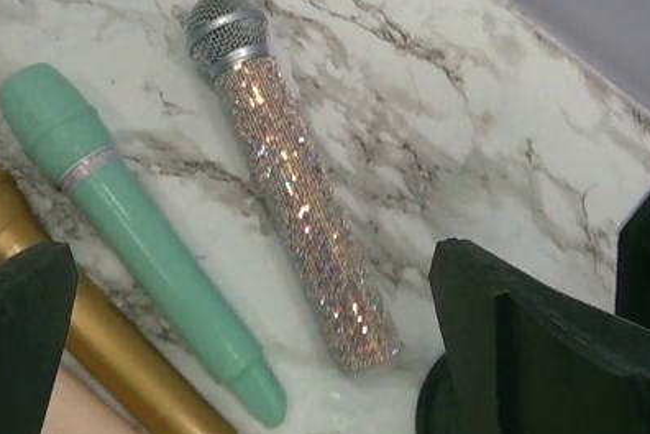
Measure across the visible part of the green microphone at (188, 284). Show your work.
True size: about 22.9 cm
Edges: (13, 75), (285, 400)
Size in pixels = sqrt((285 - 13)^2 + (400 - 75)^2) = 424 px
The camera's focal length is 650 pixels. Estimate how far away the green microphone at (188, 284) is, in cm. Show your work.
Depth = focal length * true size / size in pixels = 650 * 22.9 / 424 = 35.1 cm
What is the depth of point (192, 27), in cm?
37.7
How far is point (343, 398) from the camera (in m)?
0.37
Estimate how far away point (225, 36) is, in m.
0.37
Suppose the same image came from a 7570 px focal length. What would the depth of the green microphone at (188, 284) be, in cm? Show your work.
Depth = focal length * true size / size in pixels = 7570 * 22.9 / 424 = 408.9 cm
